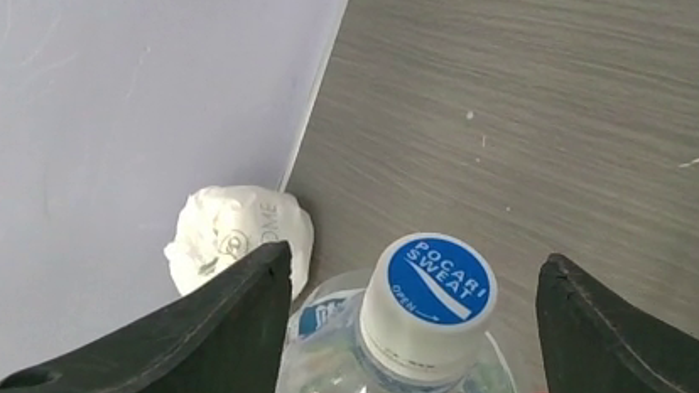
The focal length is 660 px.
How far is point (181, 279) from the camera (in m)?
0.689
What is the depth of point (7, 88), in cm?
59.4
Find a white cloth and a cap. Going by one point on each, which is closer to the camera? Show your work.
White cloth: at (223, 223), depth ~ 65.7 cm
Cap: at (429, 296), depth ~ 14.6 cm
Comparison: 14.6 < 65.7
Answer: cap
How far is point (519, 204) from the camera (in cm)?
55.6
